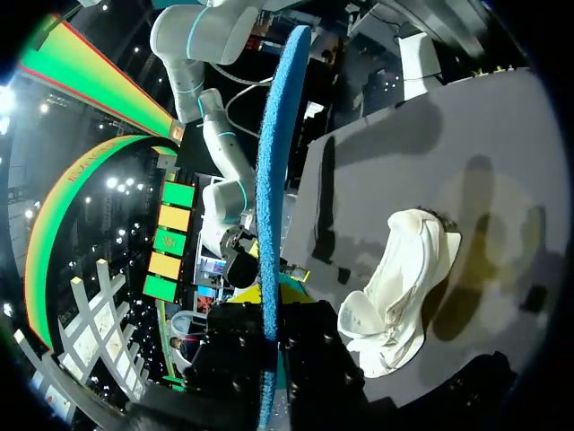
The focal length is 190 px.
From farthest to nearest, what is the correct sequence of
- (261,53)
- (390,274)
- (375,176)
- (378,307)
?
1. (261,53)
2. (375,176)
3. (390,274)
4. (378,307)

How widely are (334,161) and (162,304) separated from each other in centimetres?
803.6

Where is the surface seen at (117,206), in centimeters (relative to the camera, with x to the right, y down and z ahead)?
(-503.8, -24.5, 435.4)

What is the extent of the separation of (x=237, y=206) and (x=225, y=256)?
14.0cm

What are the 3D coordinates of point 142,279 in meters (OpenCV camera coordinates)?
(-5.513, 2.648, 5.860)

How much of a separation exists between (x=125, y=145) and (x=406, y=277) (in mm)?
5482

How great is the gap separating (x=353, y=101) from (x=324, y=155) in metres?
1.85

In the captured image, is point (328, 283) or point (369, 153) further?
point (328, 283)

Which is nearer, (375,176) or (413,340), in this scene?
(413,340)

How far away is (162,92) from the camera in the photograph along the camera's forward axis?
4.61 m

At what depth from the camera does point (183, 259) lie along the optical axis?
6.51 metres

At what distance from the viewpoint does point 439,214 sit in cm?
22.8

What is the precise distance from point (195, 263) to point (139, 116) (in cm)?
542.7

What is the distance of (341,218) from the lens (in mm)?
534

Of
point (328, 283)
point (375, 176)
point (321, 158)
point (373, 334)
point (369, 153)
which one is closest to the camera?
point (373, 334)

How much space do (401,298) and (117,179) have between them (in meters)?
6.34

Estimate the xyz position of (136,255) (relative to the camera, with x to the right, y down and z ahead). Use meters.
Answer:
(-5.402, 1.576, 5.613)

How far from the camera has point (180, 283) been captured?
6.31 meters

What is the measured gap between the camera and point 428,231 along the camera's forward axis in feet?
0.58

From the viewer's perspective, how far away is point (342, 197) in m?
0.55

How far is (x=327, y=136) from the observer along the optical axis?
73.3 cm

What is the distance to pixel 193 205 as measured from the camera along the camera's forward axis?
6.65 metres

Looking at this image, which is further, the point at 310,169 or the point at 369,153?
the point at 310,169
